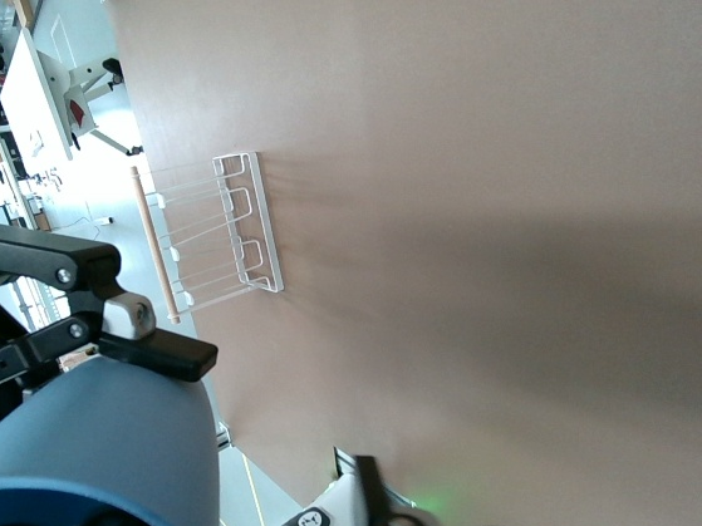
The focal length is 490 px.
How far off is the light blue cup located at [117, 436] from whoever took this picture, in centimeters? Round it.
13
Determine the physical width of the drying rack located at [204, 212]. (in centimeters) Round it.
19
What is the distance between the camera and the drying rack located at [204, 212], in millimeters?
988
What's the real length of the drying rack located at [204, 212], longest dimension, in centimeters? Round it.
28
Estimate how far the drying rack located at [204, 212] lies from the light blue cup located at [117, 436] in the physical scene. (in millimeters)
897
